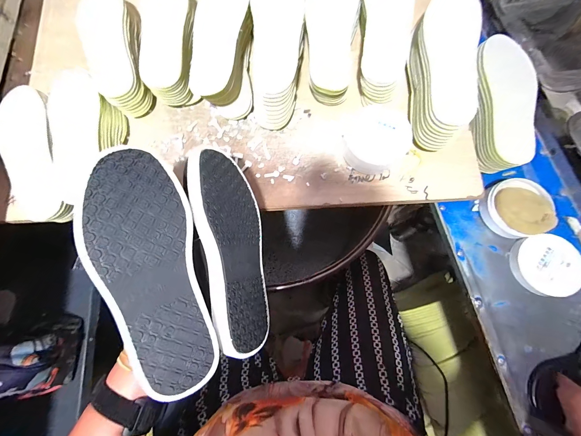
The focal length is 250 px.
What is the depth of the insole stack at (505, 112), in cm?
45.5
